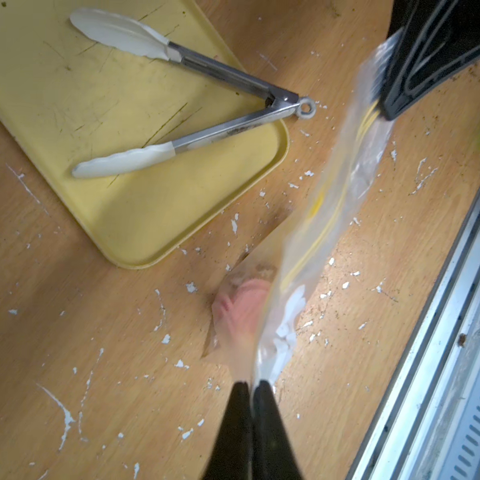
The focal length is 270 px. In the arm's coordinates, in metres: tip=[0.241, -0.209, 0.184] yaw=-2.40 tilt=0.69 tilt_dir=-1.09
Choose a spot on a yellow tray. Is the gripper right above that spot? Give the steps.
Yellow tray: at (84, 101)
Where the gripper would land: (208, 333)
Offset right in the picture ≈ -0.129 m
Offset up in the picture ≈ 0.210 m
Picture right, in the arm's axes = (cos(yaw), sin(yaw)) = (cos(-2.40), sin(-2.40)) = (-0.737, -0.675)
Picture up, in the arm's axes = (-sin(yaw), cos(yaw)) = (0.675, -0.737)
Move = offset right × picture right + offset up × picture up = -0.129 × (-0.737, -0.675) + 0.210 × (0.675, -0.737) = (0.237, -0.068) m
Target = tip + move = (0.241, -0.209) + (0.237, -0.068) = (0.478, -0.277) m
Distance to move = √(0.237² + (-0.068)²) = 0.247 m
Lined up (within 0.02 m)? 0.247 ≥ 0.02, so no
